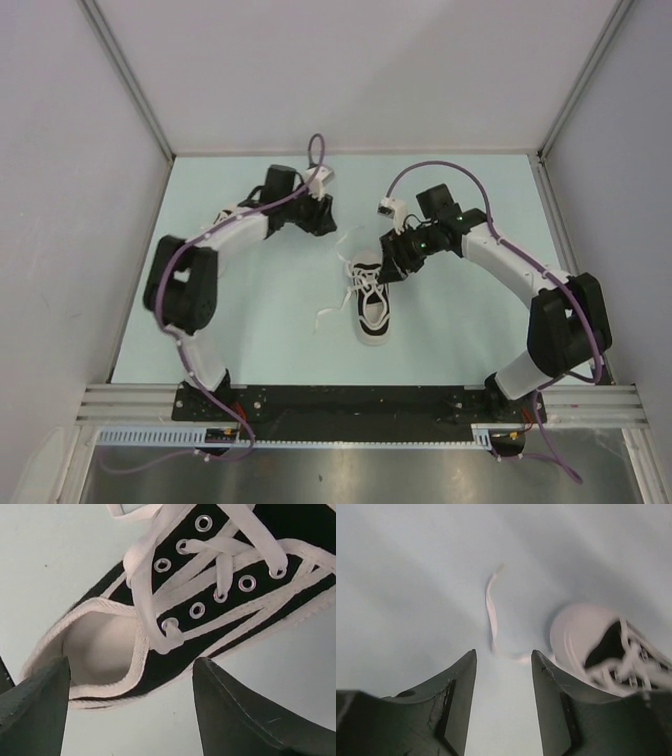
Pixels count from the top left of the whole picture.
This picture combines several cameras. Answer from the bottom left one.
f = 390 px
[request] Ignoring left-right and up-down, how far ahead of the fingers along the gripper's pointing direction is the shoe near (249, 557)?
(1) 27 cm
(2) 6 cm
(3) 10 cm
(4) 17 cm
[reply] (2) 6 cm
[request] With a tolerance of 3.4 cm, is the gripper pointed at the shoe near (249, 557)?
(1) No
(2) Yes
[reply] (1) No
